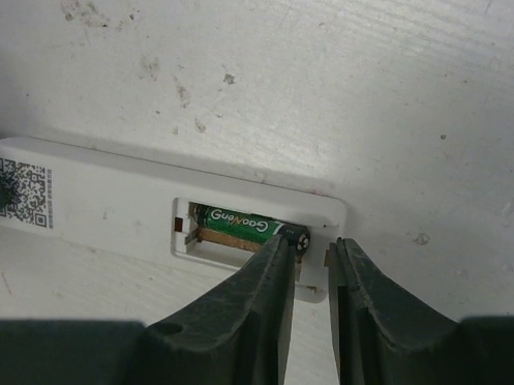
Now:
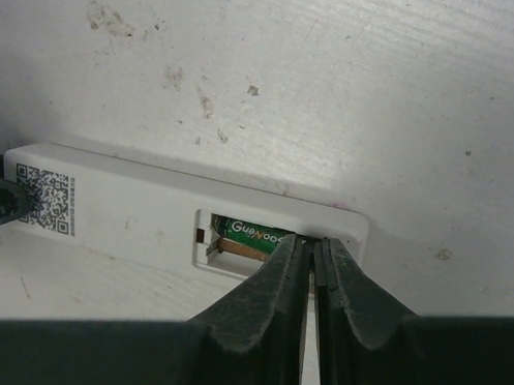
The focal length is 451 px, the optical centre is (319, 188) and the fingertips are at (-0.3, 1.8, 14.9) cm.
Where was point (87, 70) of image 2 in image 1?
[63, 62]
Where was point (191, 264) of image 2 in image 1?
[170, 253]
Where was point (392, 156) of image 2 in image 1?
[368, 142]
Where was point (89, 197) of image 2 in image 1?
[66, 188]
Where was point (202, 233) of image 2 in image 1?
[180, 222]
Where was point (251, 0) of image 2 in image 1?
out of view
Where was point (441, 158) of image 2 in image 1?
[416, 143]
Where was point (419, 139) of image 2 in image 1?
[394, 124]
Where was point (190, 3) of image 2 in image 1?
out of view
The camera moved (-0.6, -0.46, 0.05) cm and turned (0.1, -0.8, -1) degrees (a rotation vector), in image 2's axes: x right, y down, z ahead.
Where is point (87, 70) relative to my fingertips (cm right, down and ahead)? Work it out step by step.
Same point in image 1: (63, 62)
Lens distortion: small, but there's too little parallax to triangulate reliably
Estimated depth ≈ 18.3 cm
Right of the camera = (x - centre x) * depth / focal length = (87 - 319) * 18.3 / 451 = -9.4 cm
Down from the camera = (y - centre y) * depth / focal length = (70 - 188) * 18.3 / 451 = -4.8 cm
Offset = (right, down, depth) - fingertips = (-9.4, -4.8, 18.3) - (-0.3, 1.8, 14.9) = (-9.1, -6.6, 3.4) cm
Between the fingers? no
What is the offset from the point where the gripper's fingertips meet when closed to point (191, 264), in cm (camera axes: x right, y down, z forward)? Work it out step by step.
Same point in image 1: (170, 253)
Lens distortion: small
Without the rotation = (170, 253) rotated by (-0.1, 0.8, 1) degrees = (176, 251)
Parallax in x = 176 - 191 = -15 px
Pixels from centre = 176 - 319 = -143 px
Depth = (focal length * move right - pixels from centre * move ahead) / parallax = (451 * (-0.6) - (-143) * 0.05) / (-15) = (-270.6 - (-7.15)) / (-15) = -263.45 / (-15) = 17.6 cm
Right of the camera = (x - centre x) * depth / focal length = (191 - 319) * 17.6 / 451 = -5.0 cm
Down from the camera = (y - centre y) * depth / focal length = (264 - 188) * 17.6 / 451 = 3.0 cm
Offset = (right, down, depth) - fingertips = (-5.0, 3.0, 17.6) - (-0.3, 1.8, 14.9) = (-4.7, 1.2, 2.7) cm
Between the fingers? no
